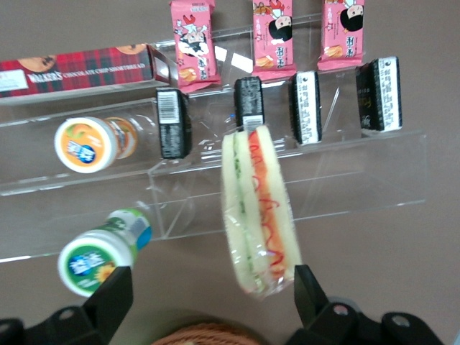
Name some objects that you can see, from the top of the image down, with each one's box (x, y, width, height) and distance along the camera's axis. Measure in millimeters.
- pink snack bag: [318, 0, 46, 70]; 342 mm
- pink snack bag: [170, 0, 51, 93]; 349 mm
- pink snack bag: [252, 0, 44, 80]; 348 mm
- clear acrylic display stand: [0, 14, 427, 248]; 307 mm
- red plaid cookie box: [0, 44, 168, 54]; 309 mm
- black snack package: [356, 57, 46, 76]; 282 mm
- black snack package: [289, 71, 33, 74]; 285 mm
- black snack package: [234, 76, 30, 57]; 288 mm
- black snack package: [157, 88, 35, 71]; 291 mm
- orange white plastic bottle: [55, 116, 83, 57]; 268 mm
- wrapped sandwich: [222, 126, 80, 172]; 211 mm
- green white plastic bottle: [58, 208, 94, 89]; 225 mm

